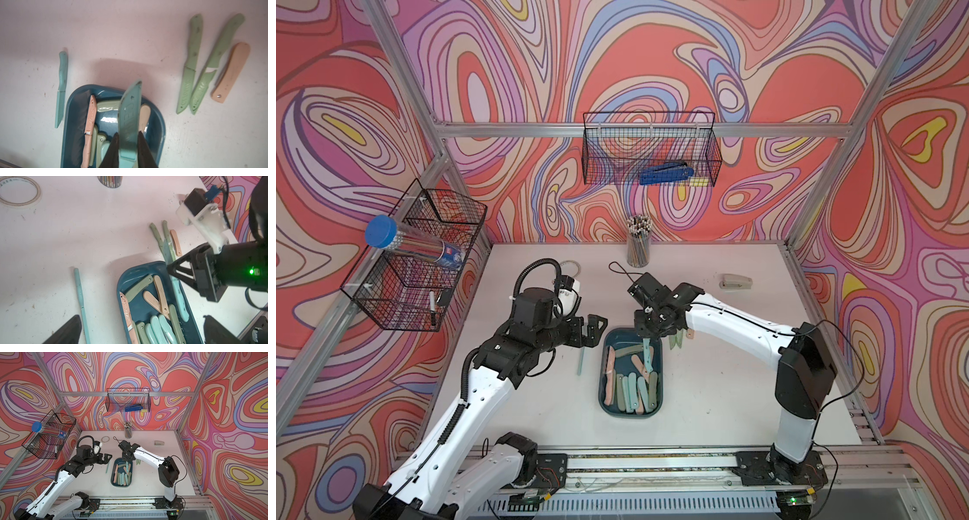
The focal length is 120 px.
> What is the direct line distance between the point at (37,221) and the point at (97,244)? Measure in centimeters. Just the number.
14.5
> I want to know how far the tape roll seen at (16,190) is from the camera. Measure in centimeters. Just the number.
31.4
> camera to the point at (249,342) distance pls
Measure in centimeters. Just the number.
39.2
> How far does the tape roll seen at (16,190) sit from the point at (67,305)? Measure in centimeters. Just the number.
29.6
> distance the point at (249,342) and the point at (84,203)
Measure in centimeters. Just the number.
66.5
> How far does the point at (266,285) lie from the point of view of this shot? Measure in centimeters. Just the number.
13.8
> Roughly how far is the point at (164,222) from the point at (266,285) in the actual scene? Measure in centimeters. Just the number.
34.1
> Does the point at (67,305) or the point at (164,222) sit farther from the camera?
point at (164,222)
